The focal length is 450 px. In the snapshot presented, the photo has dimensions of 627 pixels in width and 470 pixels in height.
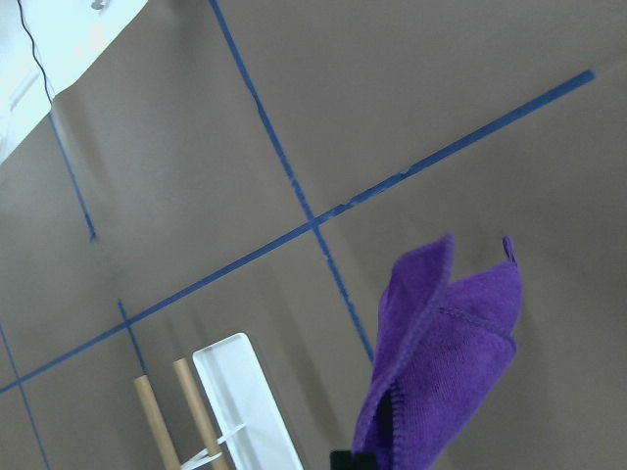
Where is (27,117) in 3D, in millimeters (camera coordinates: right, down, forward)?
(-642, -261, 1010)

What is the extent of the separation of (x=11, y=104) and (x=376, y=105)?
94.7 centimetres

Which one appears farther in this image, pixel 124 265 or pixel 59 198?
pixel 59 198

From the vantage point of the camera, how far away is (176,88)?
64.7 cm

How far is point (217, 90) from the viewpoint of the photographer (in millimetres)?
610

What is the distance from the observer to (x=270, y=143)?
57.6 centimetres

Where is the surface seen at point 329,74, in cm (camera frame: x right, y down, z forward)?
(1.7, -18.5, 52.7)

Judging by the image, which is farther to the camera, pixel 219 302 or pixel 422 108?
pixel 219 302

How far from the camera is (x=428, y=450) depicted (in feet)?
0.691

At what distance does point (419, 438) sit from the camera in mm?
210

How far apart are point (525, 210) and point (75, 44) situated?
2.950 feet

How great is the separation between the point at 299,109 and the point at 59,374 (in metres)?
0.711

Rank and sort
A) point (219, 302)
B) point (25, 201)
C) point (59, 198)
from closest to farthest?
1. point (219, 302)
2. point (59, 198)
3. point (25, 201)

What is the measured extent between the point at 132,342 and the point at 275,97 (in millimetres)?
470

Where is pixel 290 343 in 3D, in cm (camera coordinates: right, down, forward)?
(-3.2, 14.3, 59.2)

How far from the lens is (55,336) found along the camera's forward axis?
863 millimetres

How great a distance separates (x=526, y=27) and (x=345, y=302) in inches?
13.46

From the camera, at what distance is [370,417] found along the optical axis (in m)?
0.212

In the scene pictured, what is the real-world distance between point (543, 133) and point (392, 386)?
31.2 cm

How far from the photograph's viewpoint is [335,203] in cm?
53.9

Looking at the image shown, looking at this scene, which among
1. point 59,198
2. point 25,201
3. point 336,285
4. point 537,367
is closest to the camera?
point 537,367

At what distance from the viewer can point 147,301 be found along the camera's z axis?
72.3 cm

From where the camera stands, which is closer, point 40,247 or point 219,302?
point 219,302
